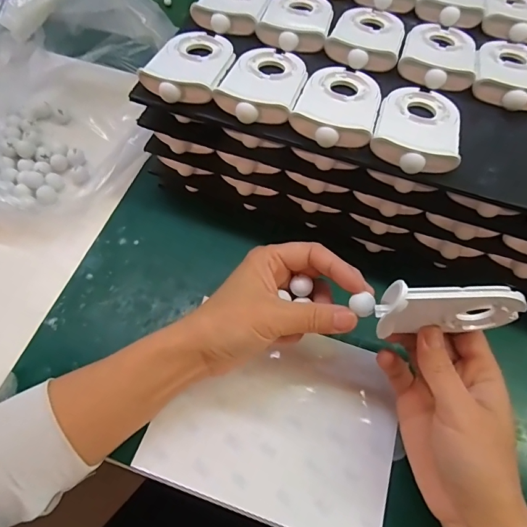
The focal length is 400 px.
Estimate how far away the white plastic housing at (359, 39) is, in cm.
33.7
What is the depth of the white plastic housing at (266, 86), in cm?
30.8
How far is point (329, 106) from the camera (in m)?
0.290
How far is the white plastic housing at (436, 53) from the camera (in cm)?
33.1
